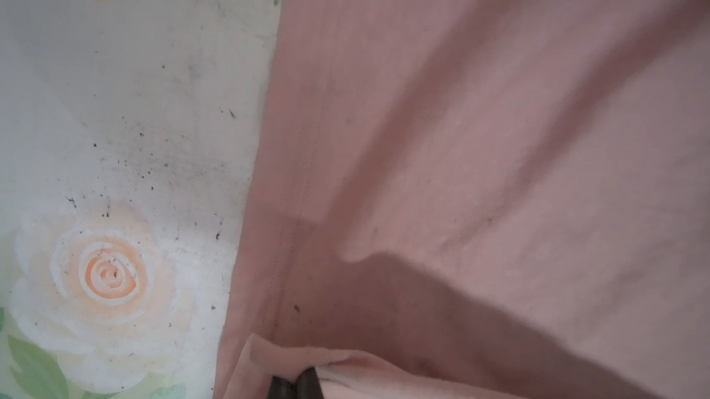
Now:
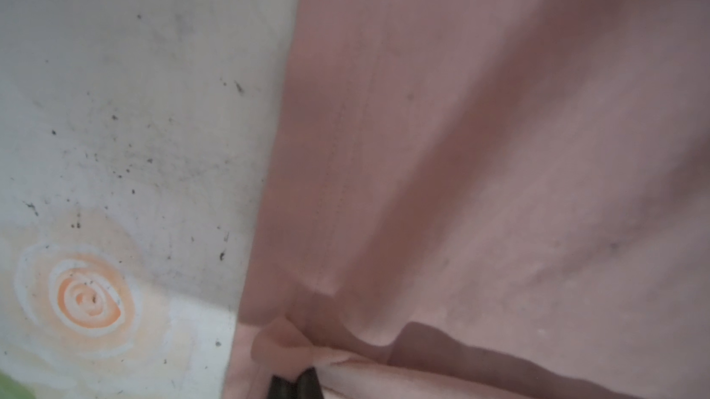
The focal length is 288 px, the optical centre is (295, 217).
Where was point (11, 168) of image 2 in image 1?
[58, 171]
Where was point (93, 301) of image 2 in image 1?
[114, 275]
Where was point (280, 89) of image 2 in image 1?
[261, 115]
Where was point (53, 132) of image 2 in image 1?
[94, 144]
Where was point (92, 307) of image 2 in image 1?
[113, 280]
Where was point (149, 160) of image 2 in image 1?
[165, 165]
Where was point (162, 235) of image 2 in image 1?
[172, 221]
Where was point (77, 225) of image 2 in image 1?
[107, 215]
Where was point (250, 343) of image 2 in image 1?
[239, 306]
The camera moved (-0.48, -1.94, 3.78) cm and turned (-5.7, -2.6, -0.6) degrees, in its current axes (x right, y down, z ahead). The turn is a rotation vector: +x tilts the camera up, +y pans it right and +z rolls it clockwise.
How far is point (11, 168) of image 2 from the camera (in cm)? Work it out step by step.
Match in image 1: (58, 171)
Lens distortion: small
With the camera's turn undone = (58, 171) rotated by (5.7, 2.6, 0.6) degrees = (75, 141)
Parallax in x = 75 - 11 = 64 px
Pixels from centre = 75 - 295 = -220 px
Depth = (focal length * move right - pixels from centre * move ahead) / parallax = (288 * (-0.48) - (-220) * 3.78) / 64 = (-138.24 - (-831.6)) / 64 = 693.36 / 64 = 10.8 cm
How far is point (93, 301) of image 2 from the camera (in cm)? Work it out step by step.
Match in image 1: (114, 275)
Lens distortion: small
With the camera's turn undone = (114, 275) rotated by (5.7, 2.6, 0.6) degrees = (134, 243)
Parallax in y = 243 - 301 = -58 px
Pixels from centre = 243 - 217 = 26 px
Depth = (focal length * move down - pixels from centre * move ahead) / parallax = (288 * (-1.94) - 26 * 3.78) / (-58) = (-558.72 - 98.28) / (-58) = -657 / (-58) = 11.3 cm
